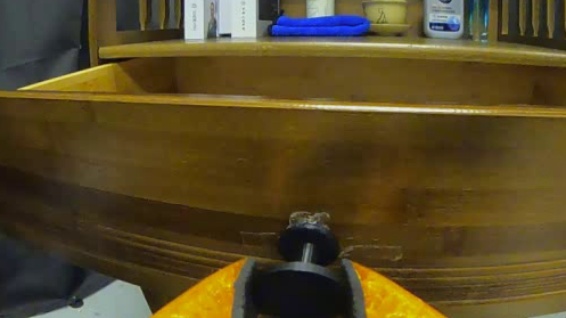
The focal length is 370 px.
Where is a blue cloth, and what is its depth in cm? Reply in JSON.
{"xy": [330, 25], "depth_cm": 49.2}
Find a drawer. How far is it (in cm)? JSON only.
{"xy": [518, 185], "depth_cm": 13.3}
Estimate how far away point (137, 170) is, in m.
0.155
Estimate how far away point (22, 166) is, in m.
0.169
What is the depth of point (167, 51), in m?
0.336
